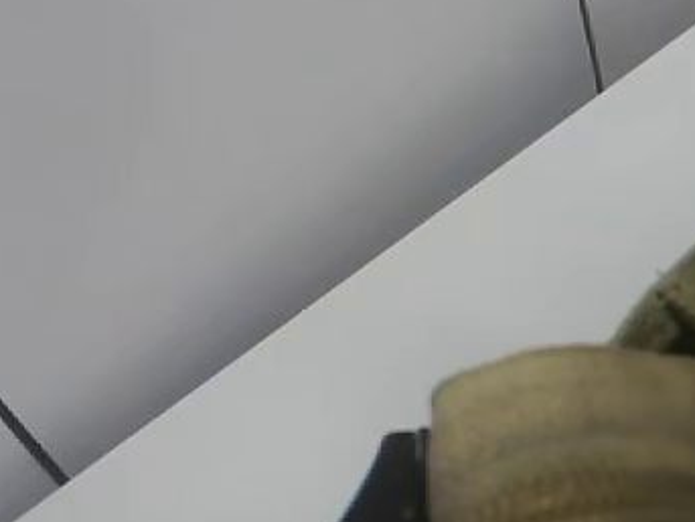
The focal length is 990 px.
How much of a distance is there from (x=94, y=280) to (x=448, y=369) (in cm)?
16.4

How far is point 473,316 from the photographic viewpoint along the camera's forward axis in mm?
440

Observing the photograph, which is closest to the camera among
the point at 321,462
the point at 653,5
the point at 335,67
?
the point at 321,462

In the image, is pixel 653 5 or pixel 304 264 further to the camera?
pixel 653 5

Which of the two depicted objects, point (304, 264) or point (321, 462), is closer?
point (321, 462)

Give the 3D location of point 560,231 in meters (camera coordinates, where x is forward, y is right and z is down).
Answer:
(0.463, 0.100, -0.014)

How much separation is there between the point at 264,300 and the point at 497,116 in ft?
0.566

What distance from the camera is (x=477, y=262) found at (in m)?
0.468

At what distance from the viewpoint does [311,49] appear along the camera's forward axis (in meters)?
0.478

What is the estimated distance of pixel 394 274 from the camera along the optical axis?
48.0 cm

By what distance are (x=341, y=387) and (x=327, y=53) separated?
0.163 meters

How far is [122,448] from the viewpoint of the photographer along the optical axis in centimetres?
45.7

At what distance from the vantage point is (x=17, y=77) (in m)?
0.405

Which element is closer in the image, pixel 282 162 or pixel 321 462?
pixel 321 462

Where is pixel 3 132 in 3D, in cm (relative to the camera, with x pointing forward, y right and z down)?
(41.0, -13.6, -5.1)

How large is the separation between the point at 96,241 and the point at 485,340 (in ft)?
0.578

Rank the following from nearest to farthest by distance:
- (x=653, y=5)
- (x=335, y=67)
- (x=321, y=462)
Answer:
(x=321, y=462)
(x=335, y=67)
(x=653, y=5)

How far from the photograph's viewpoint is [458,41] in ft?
1.737

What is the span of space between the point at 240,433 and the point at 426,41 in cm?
22.4

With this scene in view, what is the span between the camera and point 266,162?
48.7cm

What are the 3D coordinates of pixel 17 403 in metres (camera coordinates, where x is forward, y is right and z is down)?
(0.457, -0.145, 0.063)

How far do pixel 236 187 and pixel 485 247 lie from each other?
123 millimetres

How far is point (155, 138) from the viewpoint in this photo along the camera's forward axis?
1.473 ft
